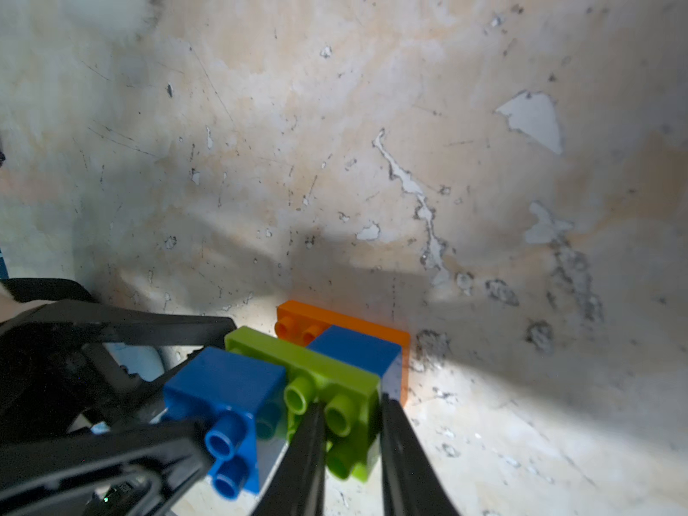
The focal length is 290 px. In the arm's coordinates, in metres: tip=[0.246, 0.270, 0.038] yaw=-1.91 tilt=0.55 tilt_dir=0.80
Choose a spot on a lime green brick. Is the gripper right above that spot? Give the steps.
Lime green brick: at (317, 370)
Going straight down, the gripper lands at: (346, 416)
Gap right in the picture ≈ -0.006 m
Gap up in the picture ≈ 0.019 m
Picture right, in the arm's axes = (cos(yaw), sin(yaw)) = (cos(-1.91), sin(-1.91)) = (-0.333, -0.943)
Picture up, in the arm's axes = (-sin(yaw), cos(yaw)) = (0.943, -0.333)
Move = gap right × picture right + gap up × picture up = -0.006 × (-0.333, -0.943) + 0.019 × (0.943, -0.333) = (0.020, -0.001) m
Target = tip + move = (0.246, 0.270) + (0.020, -0.001) = (0.266, 0.269) m
Distance to move = √(0.020² + (-0.001)²) = 0.02002 m
Lined up (within 0.02 m)? 0.02002 ≥ 0.02, so no
